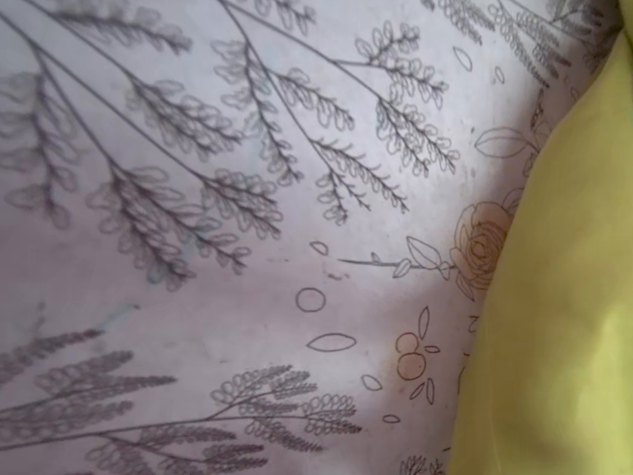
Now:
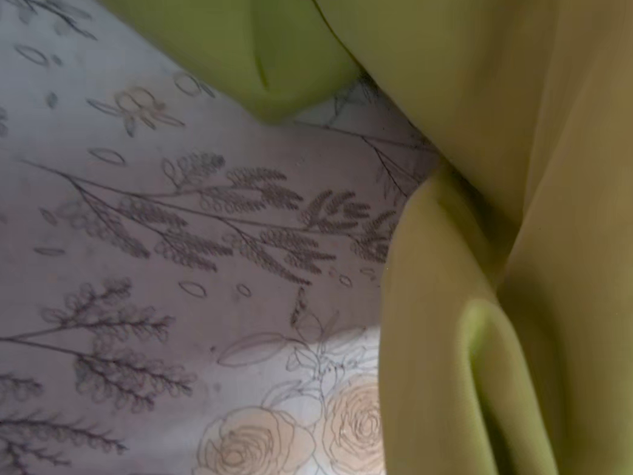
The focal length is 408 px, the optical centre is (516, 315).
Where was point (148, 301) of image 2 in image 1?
[430, 59]
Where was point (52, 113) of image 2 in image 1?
out of view
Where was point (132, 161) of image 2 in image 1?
out of view
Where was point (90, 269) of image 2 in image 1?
[391, 7]
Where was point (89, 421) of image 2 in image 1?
[384, 170]
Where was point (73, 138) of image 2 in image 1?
out of view
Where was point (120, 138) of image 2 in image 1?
out of view
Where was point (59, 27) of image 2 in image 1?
out of view
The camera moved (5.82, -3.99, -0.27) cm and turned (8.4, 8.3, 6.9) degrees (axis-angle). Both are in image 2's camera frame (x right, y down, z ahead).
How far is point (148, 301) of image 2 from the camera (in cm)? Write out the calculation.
Match in image 1: (430, 59)
Lens distortion: small, but non-square pixels can throw off triangulation
Depth by eye: about 11.5 cm
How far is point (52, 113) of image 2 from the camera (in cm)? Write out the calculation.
Match in image 1: out of view, so can't triangulate
Depth by eye: about 10.3 cm
